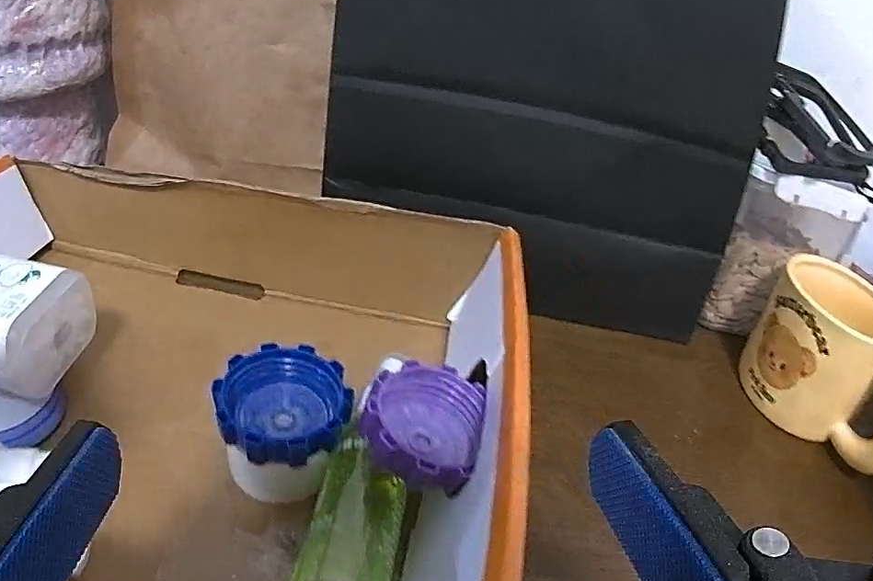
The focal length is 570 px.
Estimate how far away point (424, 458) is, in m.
0.180
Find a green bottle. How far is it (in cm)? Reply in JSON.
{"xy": [351, 538], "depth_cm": 17.0}
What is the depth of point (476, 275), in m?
0.300
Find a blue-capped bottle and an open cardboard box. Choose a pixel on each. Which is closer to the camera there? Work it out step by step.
Blue-capped bottle: at (281, 411), depth ~ 20.5 cm
Open cardboard box: at (506, 423), depth ~ 17.2 cm
Compare the depths: 17.2 < 20.5
Closer: open cardboard box
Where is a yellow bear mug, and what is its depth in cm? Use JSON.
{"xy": [824, 358], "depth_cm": 22.1}
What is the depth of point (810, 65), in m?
0.310
